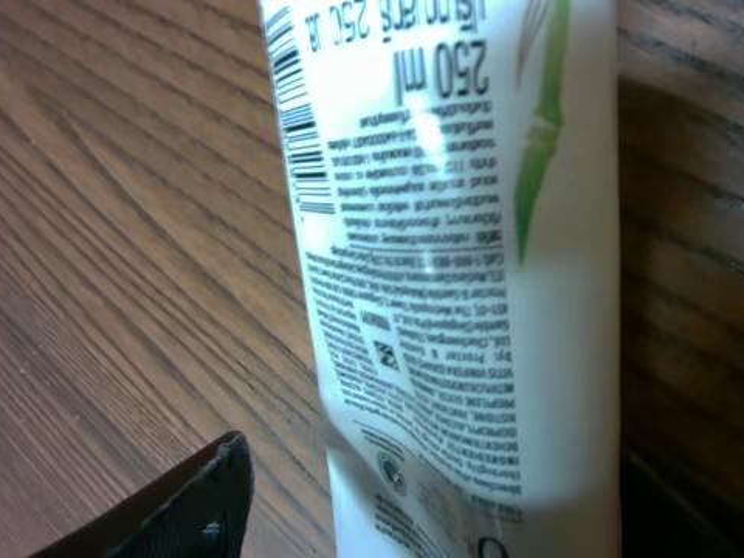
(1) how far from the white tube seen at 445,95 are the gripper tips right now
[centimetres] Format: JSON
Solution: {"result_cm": 6.9}
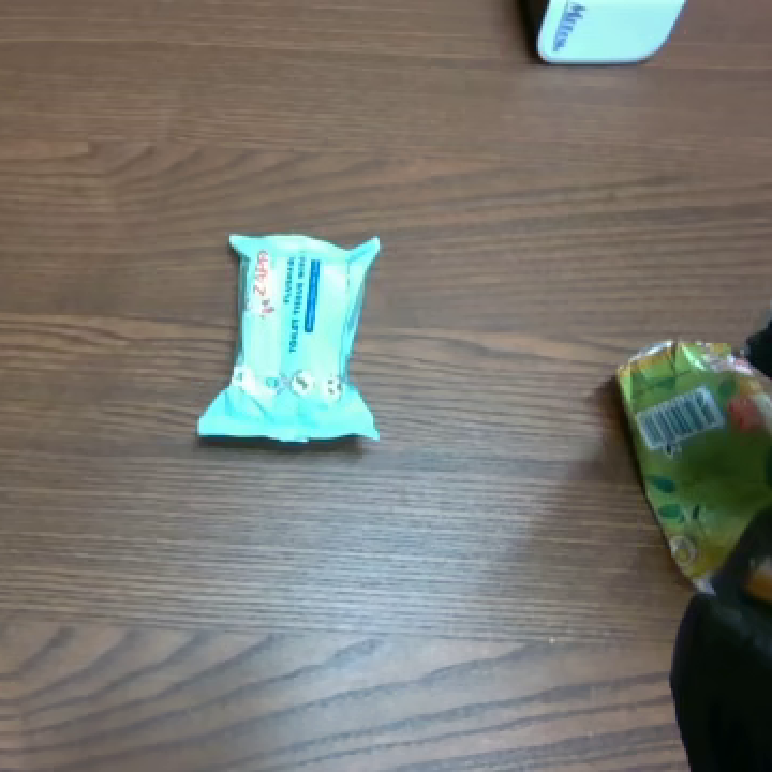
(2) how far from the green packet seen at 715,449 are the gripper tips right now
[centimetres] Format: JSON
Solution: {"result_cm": 29.9}
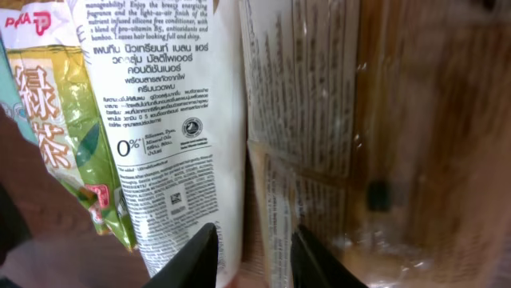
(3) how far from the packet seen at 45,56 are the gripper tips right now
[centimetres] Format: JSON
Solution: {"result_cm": 11.0}
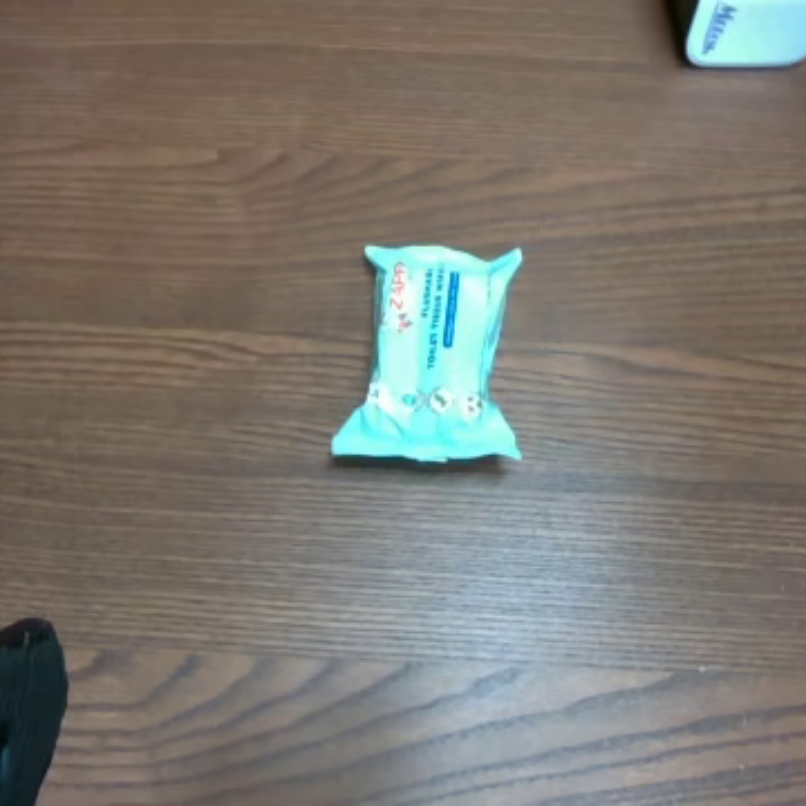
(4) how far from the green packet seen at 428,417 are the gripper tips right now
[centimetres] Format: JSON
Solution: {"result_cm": 24.7}
